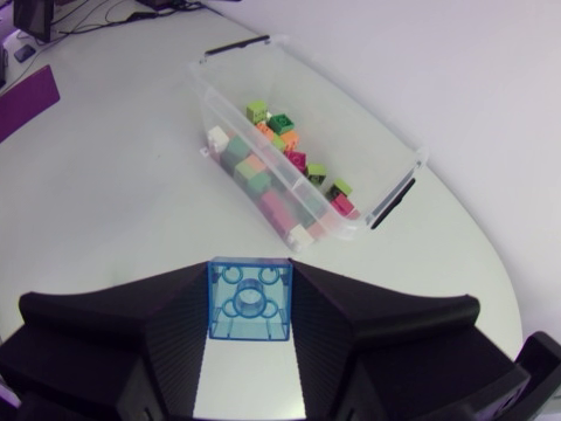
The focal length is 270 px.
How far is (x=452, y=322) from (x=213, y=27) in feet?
2.812

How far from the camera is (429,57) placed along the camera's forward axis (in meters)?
0.399

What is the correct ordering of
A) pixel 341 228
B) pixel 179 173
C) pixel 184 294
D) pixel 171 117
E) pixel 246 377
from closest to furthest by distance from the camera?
pixel 184 294 → pixel 341 228 → pixel 246 377 → pixel 179 173 → pixel 171 117

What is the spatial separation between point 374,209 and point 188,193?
10.96 inches

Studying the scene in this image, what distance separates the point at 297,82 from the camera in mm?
385

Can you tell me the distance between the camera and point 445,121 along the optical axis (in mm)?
458

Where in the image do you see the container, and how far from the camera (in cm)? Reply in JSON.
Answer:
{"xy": [340, 111], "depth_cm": 36.2}

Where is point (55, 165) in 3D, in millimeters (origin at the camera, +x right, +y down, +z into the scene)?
(-415, -79, 358)

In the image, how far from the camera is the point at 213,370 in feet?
0.962

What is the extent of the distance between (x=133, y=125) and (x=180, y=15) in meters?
0.540

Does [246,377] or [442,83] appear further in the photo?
[442,83]

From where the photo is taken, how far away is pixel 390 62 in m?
0.469

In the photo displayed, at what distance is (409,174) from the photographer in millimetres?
276

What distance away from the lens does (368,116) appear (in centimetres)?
33.3

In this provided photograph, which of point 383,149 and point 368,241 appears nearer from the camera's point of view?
point 383,149

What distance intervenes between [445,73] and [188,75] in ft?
1.517

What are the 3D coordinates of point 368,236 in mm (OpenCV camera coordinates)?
(148, 45, 427)

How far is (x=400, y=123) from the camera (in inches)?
12.00

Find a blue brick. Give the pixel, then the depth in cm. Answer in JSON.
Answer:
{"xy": [250, 312], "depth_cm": 9.4}
